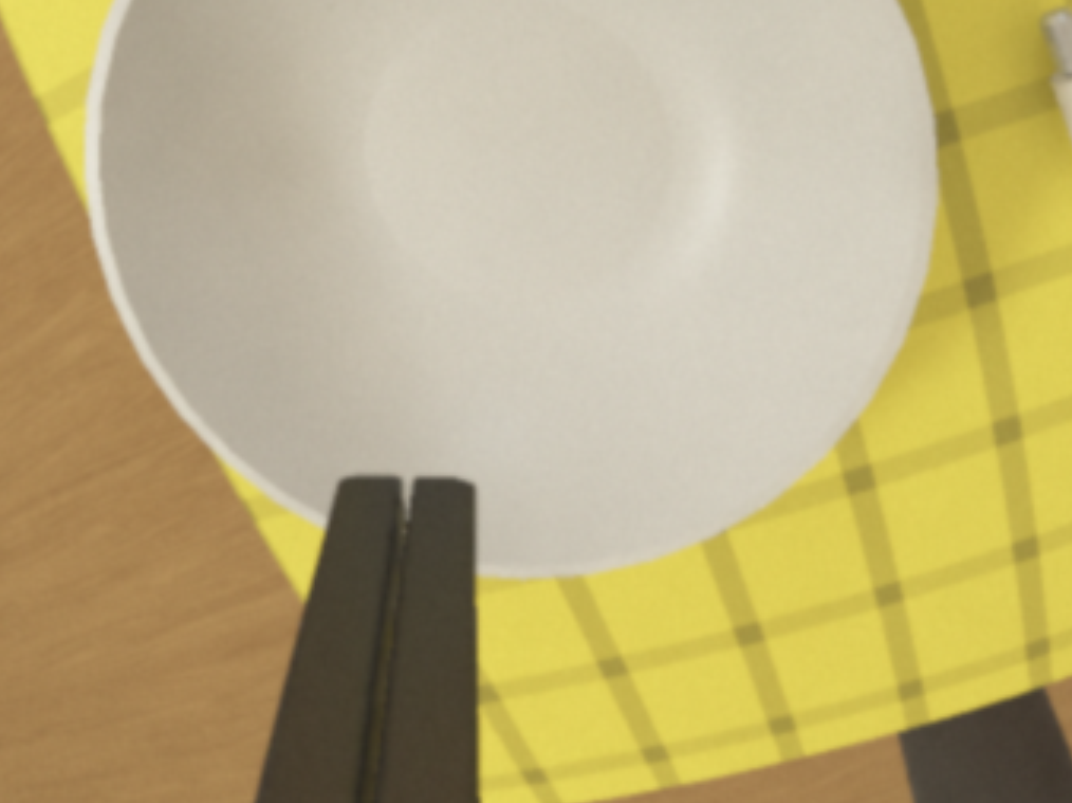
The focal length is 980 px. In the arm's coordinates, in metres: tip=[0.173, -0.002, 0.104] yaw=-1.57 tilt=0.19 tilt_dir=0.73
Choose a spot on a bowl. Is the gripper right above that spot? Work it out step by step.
Bowl: pixel (512, 153)
Where the gripper would land: (534, 185)
Error right in the picture: about -0.006 m
Error up in the picture: about 0.007 m
Picture right, in the arm's axes = (cos(yaw), sin(yaw)) = (cos(-1.57), sin(-1.57)) = (0.001, -1.000)
Picture up, in the arm's axes = (-sin(yaw), cos(yaw)) = (1.000, 0.001)
Move = error right * picture right + error up * picture up = -0.006 * (0.001, -1.000) + 0.007 * (1.000, 0.001) = (0.007, 0.006) m
Goal = tip + move = (0.173, -0.002) + (0.007, 0.006) = (0.180, 0.004) m
Length of the move = sqrt(0.007^2 + 0.006^2) = 0.009 m
Lined up (within 0.02 m)? 0.009 < 0.02, so yes
